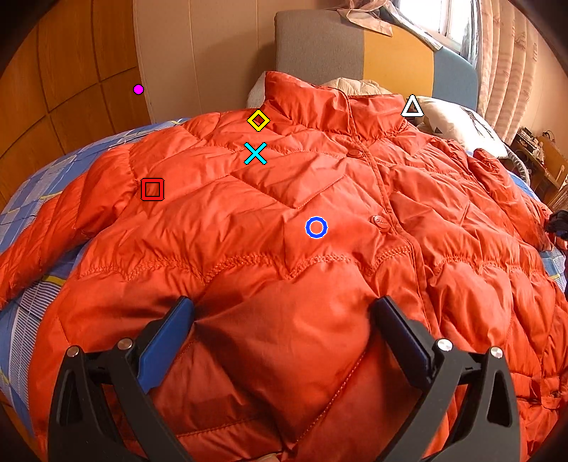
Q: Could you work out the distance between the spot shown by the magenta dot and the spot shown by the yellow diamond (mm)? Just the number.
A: 1430
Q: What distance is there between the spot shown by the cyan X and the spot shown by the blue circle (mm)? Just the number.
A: 103
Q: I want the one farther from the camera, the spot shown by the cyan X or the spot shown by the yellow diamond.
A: spot shown by the yellow diamond
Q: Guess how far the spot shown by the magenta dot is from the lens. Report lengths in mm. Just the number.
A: 942
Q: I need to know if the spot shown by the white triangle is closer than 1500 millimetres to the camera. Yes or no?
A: yes
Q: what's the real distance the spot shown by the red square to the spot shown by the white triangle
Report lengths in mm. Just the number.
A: 895
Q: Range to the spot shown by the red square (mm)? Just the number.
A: 146
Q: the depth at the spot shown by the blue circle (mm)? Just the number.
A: 127
